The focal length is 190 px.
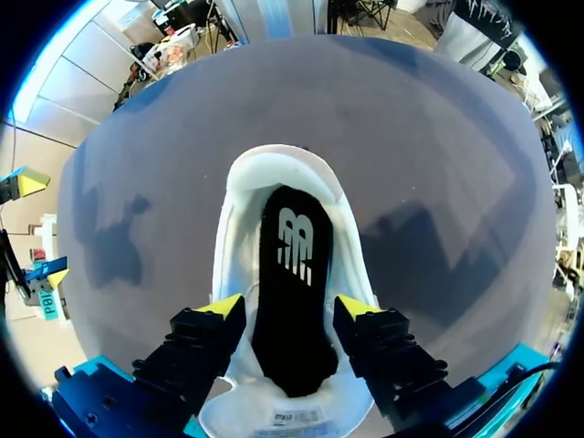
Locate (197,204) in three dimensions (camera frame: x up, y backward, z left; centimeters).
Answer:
(2.2, -20.5, 10.8)

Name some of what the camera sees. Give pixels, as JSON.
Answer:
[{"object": "black insole", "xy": [292, 275]}]

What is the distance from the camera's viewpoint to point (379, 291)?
0.581 feet

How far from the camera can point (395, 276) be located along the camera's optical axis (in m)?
0.18

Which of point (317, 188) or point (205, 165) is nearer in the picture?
point (317, 188)

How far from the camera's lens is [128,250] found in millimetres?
219

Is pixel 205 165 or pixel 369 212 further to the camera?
pixel 205 165

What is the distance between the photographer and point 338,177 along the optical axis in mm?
187

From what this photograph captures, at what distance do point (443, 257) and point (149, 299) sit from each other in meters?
0.39

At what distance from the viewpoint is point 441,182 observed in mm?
172

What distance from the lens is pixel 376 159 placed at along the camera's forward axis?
0.601 ft

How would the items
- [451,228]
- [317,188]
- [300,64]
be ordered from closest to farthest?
[317,188]
[451,228]
[300,64]

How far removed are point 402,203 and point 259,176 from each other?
6.28 inches

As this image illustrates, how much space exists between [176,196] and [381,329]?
24.4 cm

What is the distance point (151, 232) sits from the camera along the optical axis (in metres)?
0.21

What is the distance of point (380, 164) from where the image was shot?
0.18 metres

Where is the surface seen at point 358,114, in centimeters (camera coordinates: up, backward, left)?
(12.6, -18.7, -7.8)

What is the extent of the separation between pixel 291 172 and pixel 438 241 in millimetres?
192
